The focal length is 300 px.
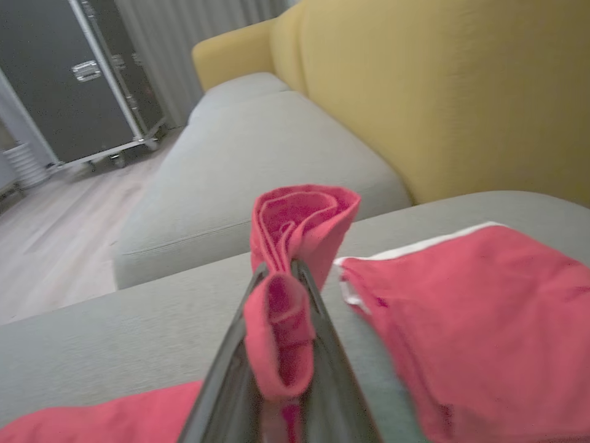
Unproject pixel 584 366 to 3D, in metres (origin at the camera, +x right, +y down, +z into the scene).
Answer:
(0.147, 0.073, 0.148)

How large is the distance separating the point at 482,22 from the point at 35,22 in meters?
2.636

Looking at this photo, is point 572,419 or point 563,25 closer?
point 572,419

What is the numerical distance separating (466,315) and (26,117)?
2.949 m

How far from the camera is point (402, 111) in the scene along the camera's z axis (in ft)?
1.774

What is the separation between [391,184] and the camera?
53.9 centimetres

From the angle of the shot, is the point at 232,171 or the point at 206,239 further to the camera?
the point at 232,171

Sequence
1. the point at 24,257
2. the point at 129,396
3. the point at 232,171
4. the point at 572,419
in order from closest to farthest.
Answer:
the point at 572,419 → the point at 129,396 → the point at 232,171 → the point at 24,257

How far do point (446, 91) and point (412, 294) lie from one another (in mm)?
357

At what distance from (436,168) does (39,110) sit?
8.970 feet

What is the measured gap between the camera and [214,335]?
9.69 inches

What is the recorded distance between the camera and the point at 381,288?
0.197 meters

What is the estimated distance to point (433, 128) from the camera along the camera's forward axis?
1.575ft

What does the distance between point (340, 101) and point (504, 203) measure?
2.109 ft

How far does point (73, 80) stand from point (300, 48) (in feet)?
5.640

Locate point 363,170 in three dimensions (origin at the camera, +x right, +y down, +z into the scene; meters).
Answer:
(0.121, -0.090, 0.555)

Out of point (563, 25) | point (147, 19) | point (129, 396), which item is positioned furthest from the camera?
point (147, 19)

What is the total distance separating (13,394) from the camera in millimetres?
234

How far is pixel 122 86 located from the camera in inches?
88.70

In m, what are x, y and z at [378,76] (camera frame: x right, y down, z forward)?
(0.160, -0.276, 0.608)

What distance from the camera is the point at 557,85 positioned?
0.414 m

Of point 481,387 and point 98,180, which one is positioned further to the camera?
point 98,180

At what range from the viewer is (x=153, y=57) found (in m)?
3.073
